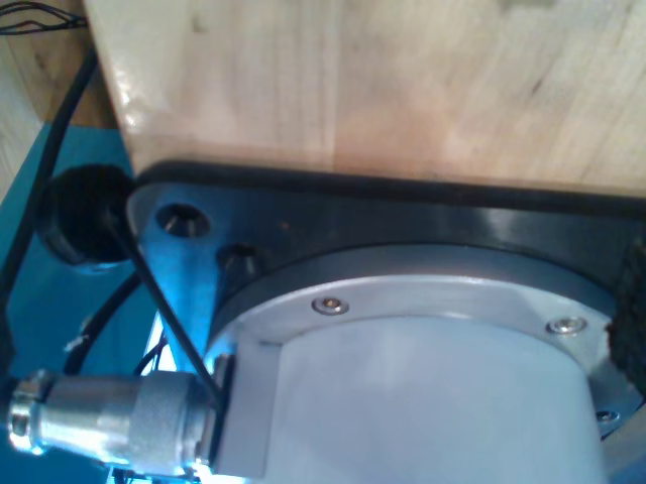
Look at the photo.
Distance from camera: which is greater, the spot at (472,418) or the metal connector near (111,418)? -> The metal connector near (111,418) is further away.
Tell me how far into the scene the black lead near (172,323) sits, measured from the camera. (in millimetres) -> Roughly 133 mm.
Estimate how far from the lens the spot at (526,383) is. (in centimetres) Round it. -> Close to 13 cm.
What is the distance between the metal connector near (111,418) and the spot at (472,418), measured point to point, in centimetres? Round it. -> Close to 8 cm.
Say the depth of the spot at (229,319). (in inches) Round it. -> Approximately 6 in.
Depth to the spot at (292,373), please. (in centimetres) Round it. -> 14 cm or so.
